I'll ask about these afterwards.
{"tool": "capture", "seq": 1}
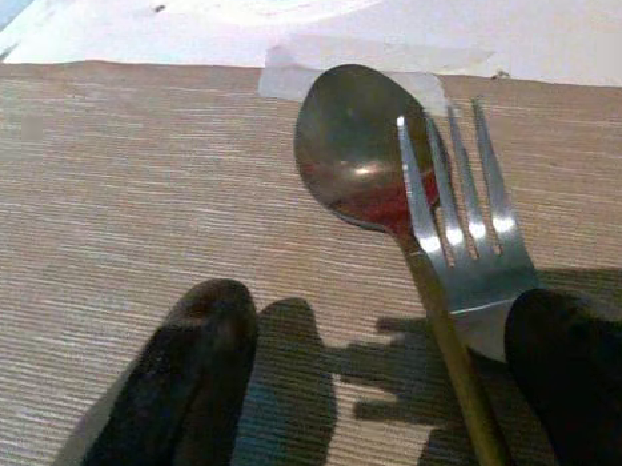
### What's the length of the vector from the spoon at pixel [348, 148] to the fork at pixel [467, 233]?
Approximately 3.8 centimeters.

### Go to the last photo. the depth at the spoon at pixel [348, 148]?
Maybe 14.2 centimeters.

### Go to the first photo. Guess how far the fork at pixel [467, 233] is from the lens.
About 12.7 centimeters.

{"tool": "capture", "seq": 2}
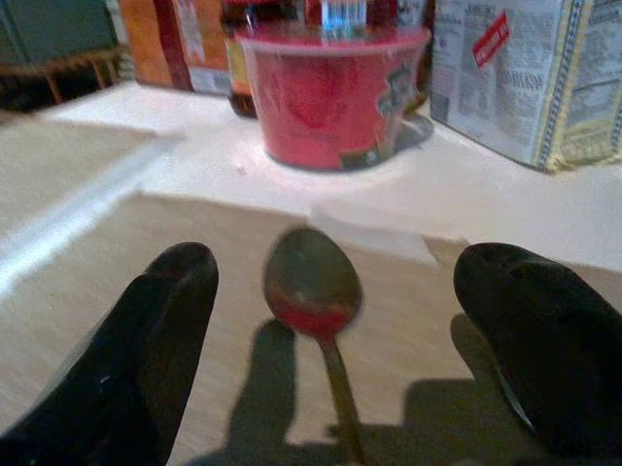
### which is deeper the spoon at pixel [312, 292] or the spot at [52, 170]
I think the spot at [52, 170].

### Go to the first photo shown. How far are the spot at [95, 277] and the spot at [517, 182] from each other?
About 11.1 centimeters apart.

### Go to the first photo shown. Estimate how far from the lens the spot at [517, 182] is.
The camera is 13.7 centimeters from the spot at [517, 182].

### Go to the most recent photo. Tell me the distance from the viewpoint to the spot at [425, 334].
Estimated at 15.1 centimeters.

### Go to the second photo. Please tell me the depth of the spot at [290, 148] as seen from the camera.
Close to 27.0 centimeters.

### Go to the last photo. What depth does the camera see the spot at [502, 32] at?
It's about 25.2 centimeters away.

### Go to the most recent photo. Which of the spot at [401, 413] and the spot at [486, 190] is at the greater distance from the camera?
The spot at [486, 190] is farther.

